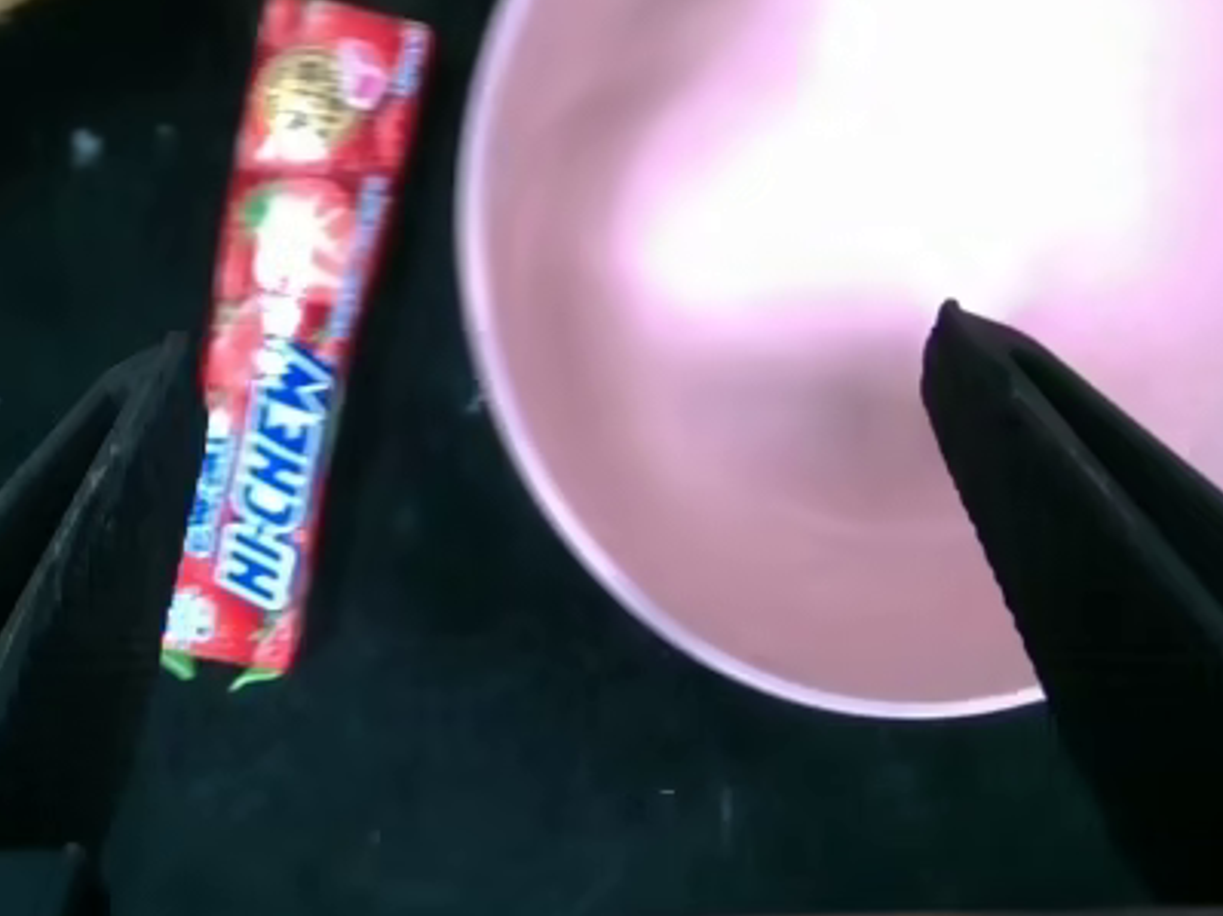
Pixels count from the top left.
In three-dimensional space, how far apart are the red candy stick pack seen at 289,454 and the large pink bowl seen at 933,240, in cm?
13.4 centimetres

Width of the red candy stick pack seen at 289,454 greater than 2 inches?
No

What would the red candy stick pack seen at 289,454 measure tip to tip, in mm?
124 millimetres

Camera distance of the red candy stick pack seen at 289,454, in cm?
18.1 centimetres

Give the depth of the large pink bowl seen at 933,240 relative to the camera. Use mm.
199 millimetres

